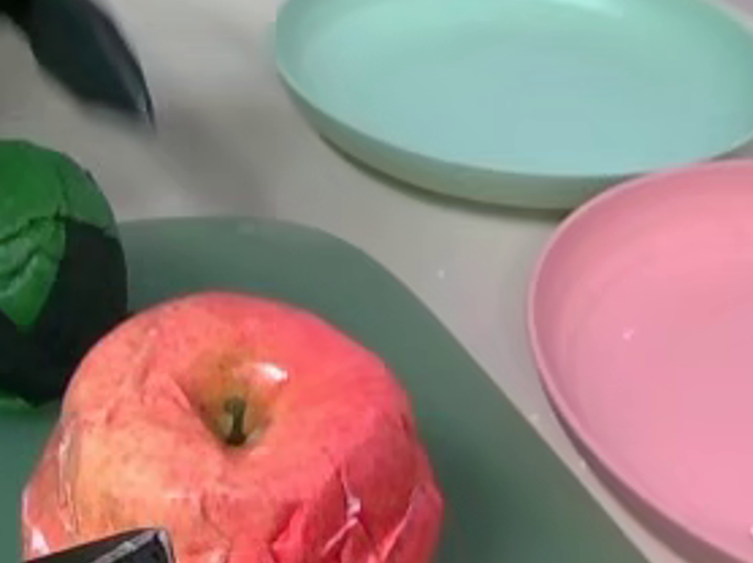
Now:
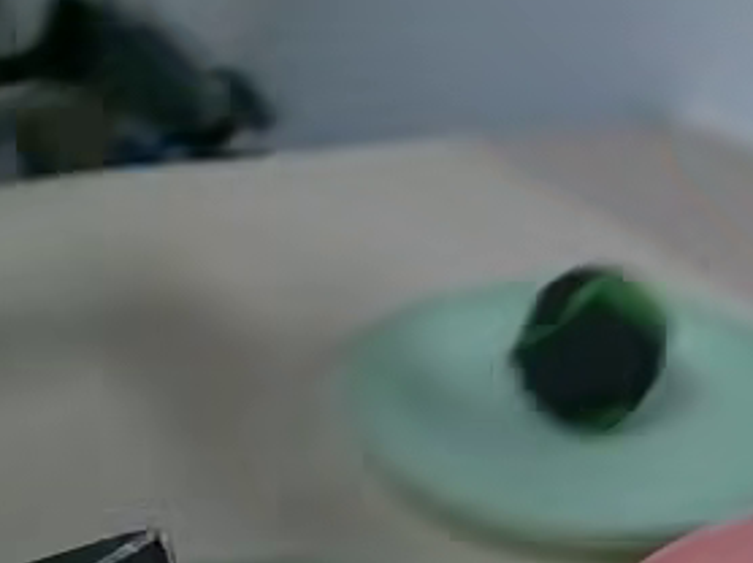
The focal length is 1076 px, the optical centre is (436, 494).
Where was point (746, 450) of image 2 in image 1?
[684, 114]
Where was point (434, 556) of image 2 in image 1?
[373, 205]
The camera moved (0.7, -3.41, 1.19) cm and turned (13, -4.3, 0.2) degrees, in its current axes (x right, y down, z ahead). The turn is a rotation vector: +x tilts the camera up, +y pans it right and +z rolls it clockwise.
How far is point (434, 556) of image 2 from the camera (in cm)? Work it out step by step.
Match in image 1: (373, 205)
Lens distortion: small
Without the rotation = (373, 205) rotated by (-13, 4.3, -0.2) degrees = (454, 456)
Disparity in y = 456 - 556 = -100 px
Pixels from centre = 456 - 494 = -38 px
Depth = (focal length * move down - pixels from centre * move ahead) / disparity = (1076 * (-3.41) - (-38) * 1.19) / (-100) = (-3669.16 - (-45.22)) / (-100) = -3623.94 / (-100) = 36.2 cm
